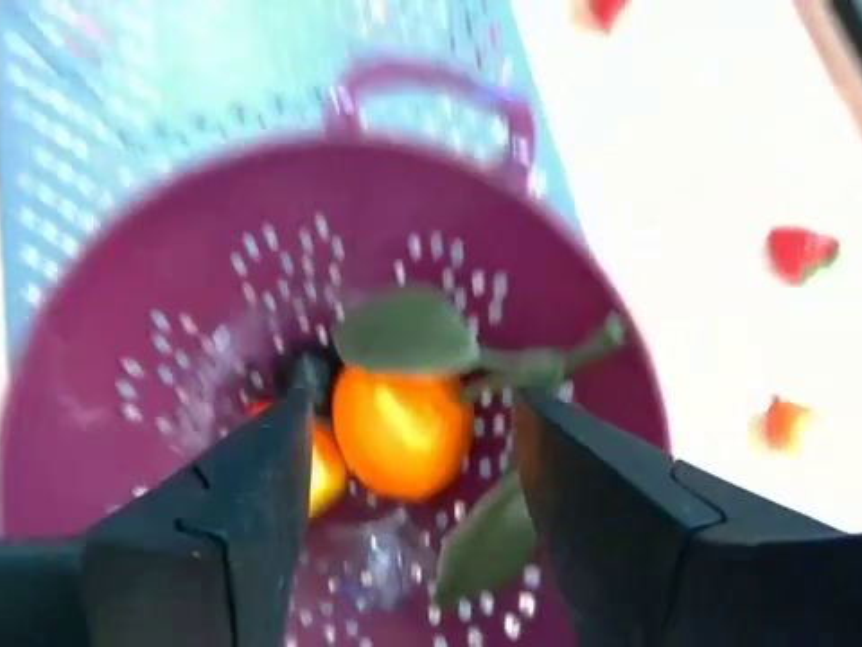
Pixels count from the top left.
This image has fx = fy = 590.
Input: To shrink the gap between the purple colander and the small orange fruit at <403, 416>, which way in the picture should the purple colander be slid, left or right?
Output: right
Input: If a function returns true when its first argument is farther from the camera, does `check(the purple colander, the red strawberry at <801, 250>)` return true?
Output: no
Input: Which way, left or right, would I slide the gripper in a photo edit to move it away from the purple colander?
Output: right
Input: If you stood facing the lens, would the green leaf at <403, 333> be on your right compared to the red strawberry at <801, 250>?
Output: yes
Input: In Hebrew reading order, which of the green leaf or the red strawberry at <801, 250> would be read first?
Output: the red strawberry
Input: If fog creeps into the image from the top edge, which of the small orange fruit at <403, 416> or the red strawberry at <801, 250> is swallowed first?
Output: the red strawberry
